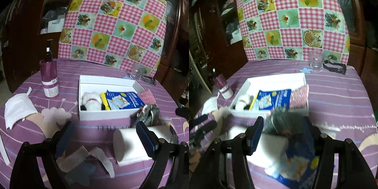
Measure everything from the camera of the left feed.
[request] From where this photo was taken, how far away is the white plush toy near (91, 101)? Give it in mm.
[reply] Approximately 242mm.
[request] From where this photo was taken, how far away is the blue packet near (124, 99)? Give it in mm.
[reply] Approximately 284mm.
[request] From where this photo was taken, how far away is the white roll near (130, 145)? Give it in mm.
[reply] Approximately 129mm.
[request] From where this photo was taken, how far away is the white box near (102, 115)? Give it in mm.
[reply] Approximately 230mm.
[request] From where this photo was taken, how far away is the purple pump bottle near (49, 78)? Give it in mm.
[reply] Approximately 242mm.
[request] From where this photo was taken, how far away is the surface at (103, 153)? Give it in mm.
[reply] Approximately 155mm.
